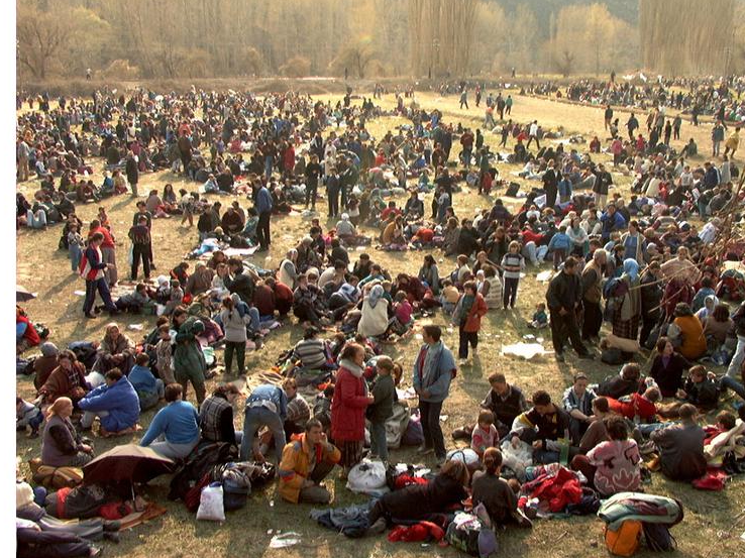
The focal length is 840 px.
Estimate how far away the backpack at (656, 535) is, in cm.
641.8
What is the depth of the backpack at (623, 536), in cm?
633.2
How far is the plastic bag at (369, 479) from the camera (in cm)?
739.1
